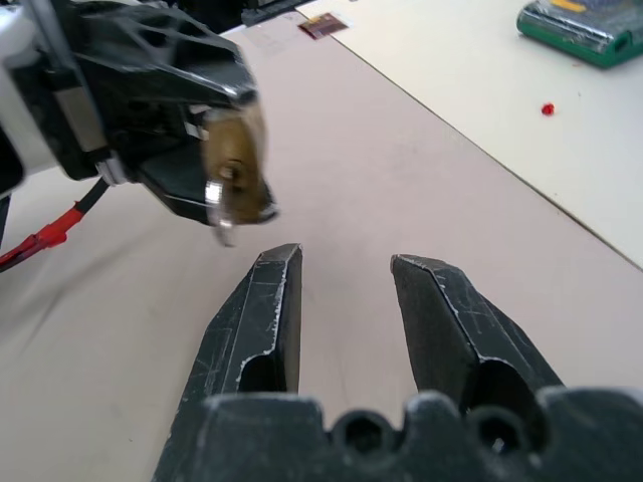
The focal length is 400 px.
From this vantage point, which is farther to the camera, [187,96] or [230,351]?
[187,96]

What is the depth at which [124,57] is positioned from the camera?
4.37 inches

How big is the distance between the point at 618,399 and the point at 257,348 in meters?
0.050

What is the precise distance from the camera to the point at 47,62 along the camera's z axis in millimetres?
118

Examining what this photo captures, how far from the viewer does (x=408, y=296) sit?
3.52 inches

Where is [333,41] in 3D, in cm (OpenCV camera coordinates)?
(2.0, -23.9, 47.5)

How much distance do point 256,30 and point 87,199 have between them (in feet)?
1.257

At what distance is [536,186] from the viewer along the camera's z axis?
0.261 metres

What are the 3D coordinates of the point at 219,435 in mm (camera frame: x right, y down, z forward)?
(-12, 24, 48)

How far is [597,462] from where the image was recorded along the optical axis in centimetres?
4.5

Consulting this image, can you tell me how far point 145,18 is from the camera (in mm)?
120

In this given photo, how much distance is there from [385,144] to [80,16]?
0.793ft

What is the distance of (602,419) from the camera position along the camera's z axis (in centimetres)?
5.0

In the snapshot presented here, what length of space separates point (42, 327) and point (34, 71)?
20.5 cm

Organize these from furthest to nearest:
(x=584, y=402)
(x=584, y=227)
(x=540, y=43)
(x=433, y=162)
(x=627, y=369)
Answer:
(x=540, y=43) > (x=433, y=162) > (x=584, y=227) > (x=627, y=369) > (x=584, y=402)

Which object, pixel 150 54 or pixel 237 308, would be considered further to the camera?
pixel 150 54

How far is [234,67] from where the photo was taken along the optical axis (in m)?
0.100

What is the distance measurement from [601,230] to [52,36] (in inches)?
10.81

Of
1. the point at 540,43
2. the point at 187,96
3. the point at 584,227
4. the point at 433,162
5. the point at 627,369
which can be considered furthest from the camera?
the point at 540,43

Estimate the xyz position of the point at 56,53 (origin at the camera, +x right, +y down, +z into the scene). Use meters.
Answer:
(-0.077, -0.055, 0.116)

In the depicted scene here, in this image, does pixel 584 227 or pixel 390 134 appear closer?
pixel 584 227

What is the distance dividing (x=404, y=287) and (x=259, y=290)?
3.8 cm

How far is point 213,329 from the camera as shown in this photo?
6.6cm
